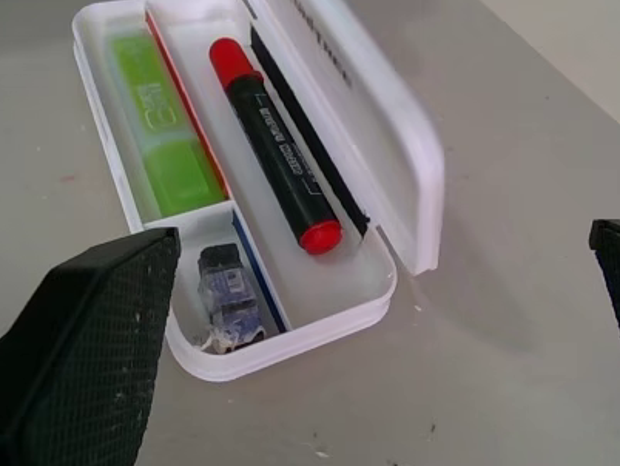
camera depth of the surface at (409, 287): 23.9 cm
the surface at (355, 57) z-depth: 19.0 cm
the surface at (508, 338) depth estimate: 22.8 cm
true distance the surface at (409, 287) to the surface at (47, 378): 18.7 cm
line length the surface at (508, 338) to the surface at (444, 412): 4.1 cm
